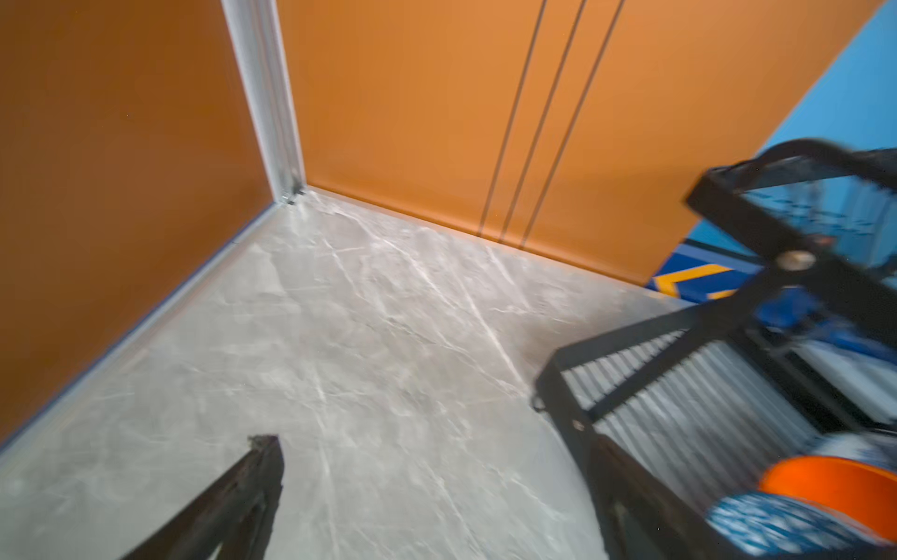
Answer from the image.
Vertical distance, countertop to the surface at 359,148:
69 mm
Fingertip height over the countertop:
209 mm
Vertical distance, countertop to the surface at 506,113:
167 mm
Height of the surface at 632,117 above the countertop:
197 mm
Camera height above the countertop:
311 mm
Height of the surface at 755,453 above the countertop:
0 mm
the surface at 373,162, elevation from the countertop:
53 mm
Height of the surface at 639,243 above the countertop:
51 mm
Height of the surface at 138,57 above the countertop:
193 mm
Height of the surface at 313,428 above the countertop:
0 mm
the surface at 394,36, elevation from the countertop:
216 mm
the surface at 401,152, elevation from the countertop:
81 mm
